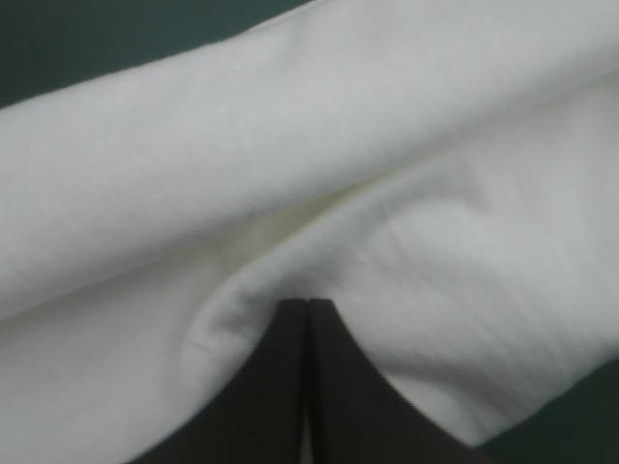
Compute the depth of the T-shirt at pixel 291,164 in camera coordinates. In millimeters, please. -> About 112mm
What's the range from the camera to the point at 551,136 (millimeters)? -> About 135mm
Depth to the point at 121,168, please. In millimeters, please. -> About 108mm
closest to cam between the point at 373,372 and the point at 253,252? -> The point at 373,372
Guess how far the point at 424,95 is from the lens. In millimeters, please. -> About 117mm
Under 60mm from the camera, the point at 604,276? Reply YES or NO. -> NO
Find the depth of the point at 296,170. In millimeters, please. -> About 113mm
